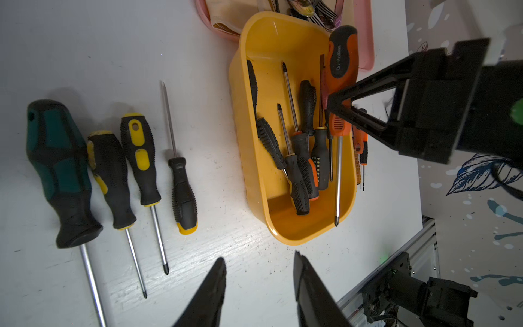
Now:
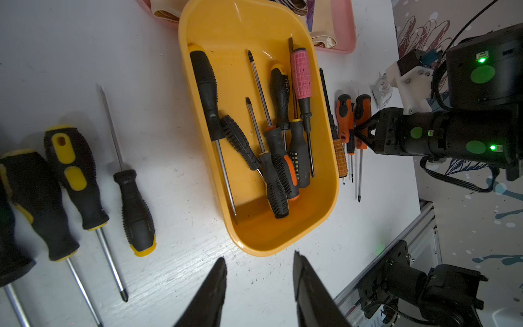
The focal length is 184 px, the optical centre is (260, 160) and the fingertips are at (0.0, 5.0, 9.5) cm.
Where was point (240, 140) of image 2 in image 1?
[272, 140]
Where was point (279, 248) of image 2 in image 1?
[303, 241]
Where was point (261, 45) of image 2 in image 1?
[295, 59]
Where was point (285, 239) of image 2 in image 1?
[306, 234]
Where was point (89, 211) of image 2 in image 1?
[148, 189]
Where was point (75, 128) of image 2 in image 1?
[144, 116]
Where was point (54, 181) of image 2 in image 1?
[124, 160]
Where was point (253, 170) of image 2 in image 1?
[279, 169]
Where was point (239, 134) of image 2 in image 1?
[271, 136]
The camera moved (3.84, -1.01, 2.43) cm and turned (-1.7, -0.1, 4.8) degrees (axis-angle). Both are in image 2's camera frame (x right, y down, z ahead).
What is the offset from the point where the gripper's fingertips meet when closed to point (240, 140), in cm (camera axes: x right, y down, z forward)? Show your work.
In image 1: (272, 140)
Lens distortion: small
Without the rotation = (272, 140) rotated by (1.7, 0.1, -4.8) degrees = (270, 134)
Parallax in x = 270 - 240 = 30 px
Pixels from centre = 270 - 260 = 10 px
Depth = (focal length * move right - pixels from centre * move ahead) / parallax = (184 * 3.84 - 10 * 2.43) / 30 = (706.56 - 24.3) / 30 = 682.26 / 30 = 22.7 cm
Right of the camera ≈ -2.4 cm
Down from the camera ≈ -2.3 cm
From the fingertips = (right, down, depth) - fingertips = (-2.4, -2.3, 22.7) - (0.0, 5.0, 9.5) = (-2.4, -7.3, 13.2) cm
Between the fingers? no
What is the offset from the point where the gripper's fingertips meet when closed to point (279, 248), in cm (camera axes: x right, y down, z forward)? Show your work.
In image 1: (303, 241)
Lens distortion: small
Without the rotation = (303, 241) rotated by (1.7, 0.1, -4.8) degrees = (309, 231)
Parallax in x = 309 - 279 = 30 px
Pixels from centre = 309 - 260 = 49 px
Depth = (focal length * move right - pixels from centre * move ahead) / parallax = (184 * 3.84 - 49 * 2.43) / 30 = (706.56 - 119.07) / 30 = 587.49 / 30 = 19.6 cm
Right of the camera ≈ 2.1 cm
Down from the camera ≈ 8.9 cm
From the fingertips = (right, down, depth) - fingertips = (2.1, 8.9, 19.6) - (0.0, 5.0, 9.5) = (2.1, 3.9, 10.1) cm
Between the fingers? no
